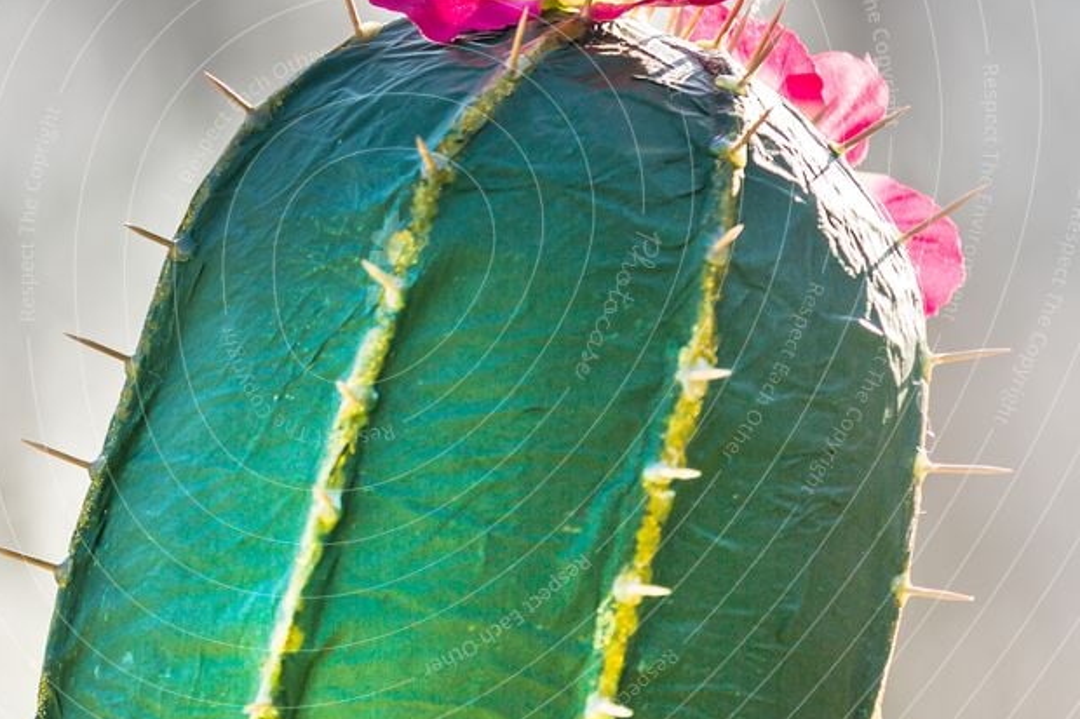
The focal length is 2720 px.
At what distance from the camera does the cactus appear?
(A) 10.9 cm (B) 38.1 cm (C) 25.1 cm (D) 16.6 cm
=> B
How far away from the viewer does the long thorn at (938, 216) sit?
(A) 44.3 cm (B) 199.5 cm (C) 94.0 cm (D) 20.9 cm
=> A
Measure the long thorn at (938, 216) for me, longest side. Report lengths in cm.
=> 1.8 cm
